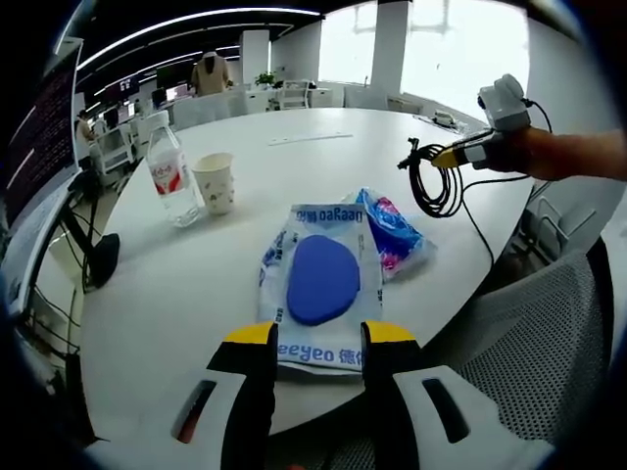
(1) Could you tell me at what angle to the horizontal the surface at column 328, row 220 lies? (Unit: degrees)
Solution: 35 degrees
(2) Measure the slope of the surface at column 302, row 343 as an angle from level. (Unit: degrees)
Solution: 32 degrees
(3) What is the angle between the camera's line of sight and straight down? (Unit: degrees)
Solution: 47 degrees
